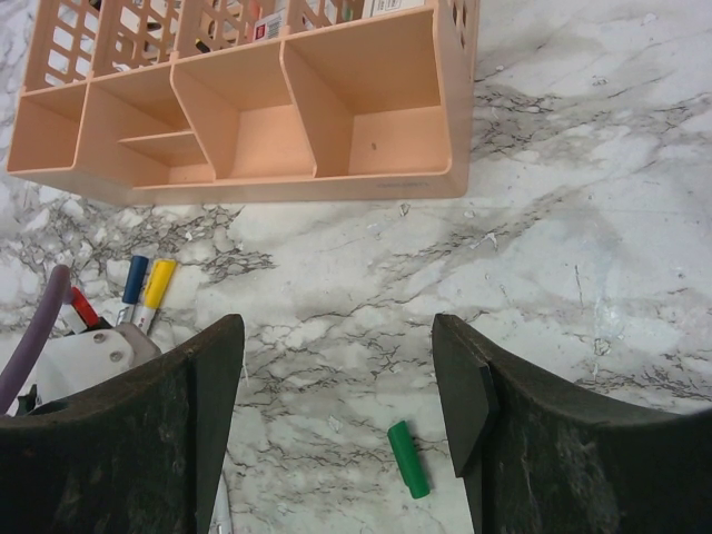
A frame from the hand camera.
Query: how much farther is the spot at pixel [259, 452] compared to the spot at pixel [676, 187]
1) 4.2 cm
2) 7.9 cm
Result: 2) 7.9 cm
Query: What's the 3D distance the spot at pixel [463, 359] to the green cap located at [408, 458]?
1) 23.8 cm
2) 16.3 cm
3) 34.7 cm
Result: 2) 16.3 cm
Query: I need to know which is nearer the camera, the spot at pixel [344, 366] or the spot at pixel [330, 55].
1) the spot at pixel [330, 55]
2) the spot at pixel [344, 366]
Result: 1) the spot at pixel [330, 55]
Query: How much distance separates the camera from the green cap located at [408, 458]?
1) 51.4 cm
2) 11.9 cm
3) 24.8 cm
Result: 3) 24.8 cm
